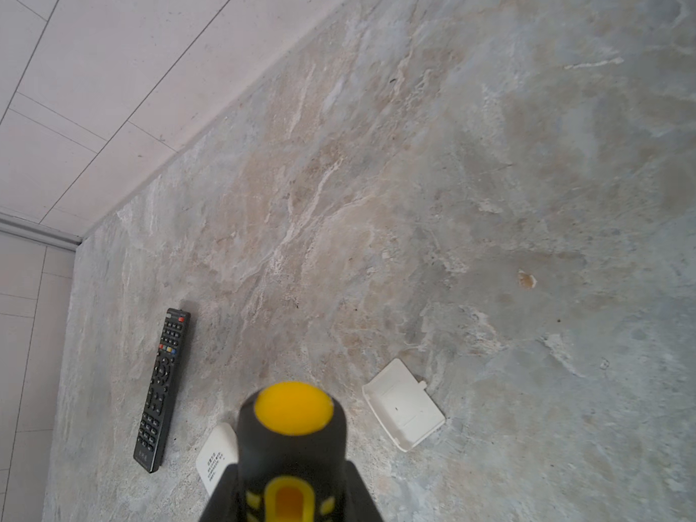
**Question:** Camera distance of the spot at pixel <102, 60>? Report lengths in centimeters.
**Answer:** That's 39.1 centimeters.

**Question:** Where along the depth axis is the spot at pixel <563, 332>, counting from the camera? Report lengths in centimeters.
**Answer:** Close to 21.5 centimeters.

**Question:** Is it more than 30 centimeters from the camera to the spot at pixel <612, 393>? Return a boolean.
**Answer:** false

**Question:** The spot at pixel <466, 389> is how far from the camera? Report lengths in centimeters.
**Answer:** I'd say 22.8 centimeters.

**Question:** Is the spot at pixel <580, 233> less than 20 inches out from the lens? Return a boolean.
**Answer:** true

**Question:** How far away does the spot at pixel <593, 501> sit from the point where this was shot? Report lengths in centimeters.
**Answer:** Maybe 18.9 centimeters.

